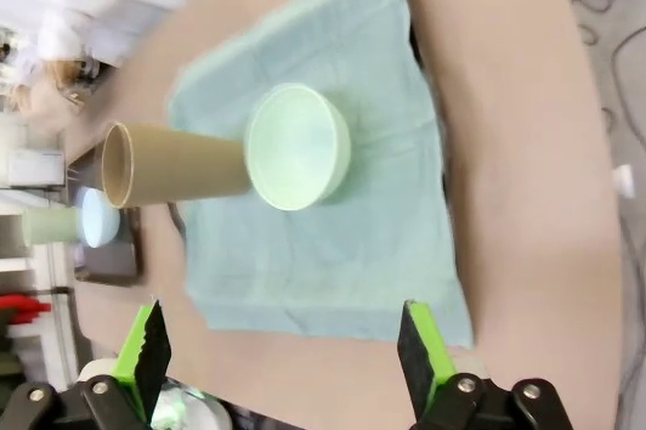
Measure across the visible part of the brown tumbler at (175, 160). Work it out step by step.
True size: about 7.3 cm
Endpoints: (175, 130), (175, 201)
Apparent size = 201 - 130 = 71 px
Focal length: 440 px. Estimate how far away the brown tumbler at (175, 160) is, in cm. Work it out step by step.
Depth = focal length * true size / apparent size = 440 * 7.3 / 71 = 45.2 cm
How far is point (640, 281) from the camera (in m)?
0.815
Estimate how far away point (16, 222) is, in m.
3.808
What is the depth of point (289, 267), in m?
0.466
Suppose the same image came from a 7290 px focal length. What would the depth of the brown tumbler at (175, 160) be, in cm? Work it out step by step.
Depth = focal length * true size / apparent size = 7290 * 7.3 / 71 = 749.5 cm
